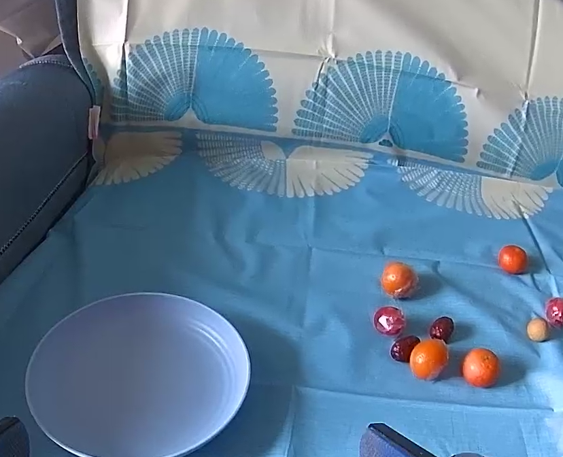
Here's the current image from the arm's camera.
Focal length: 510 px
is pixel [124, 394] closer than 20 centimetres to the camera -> no
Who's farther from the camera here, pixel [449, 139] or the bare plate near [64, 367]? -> pixel [449, 139]
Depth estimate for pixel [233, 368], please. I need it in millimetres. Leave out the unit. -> 431
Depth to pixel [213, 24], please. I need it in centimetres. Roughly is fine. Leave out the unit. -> 72
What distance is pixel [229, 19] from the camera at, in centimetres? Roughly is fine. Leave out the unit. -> 72
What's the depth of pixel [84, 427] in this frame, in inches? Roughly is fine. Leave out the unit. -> 14
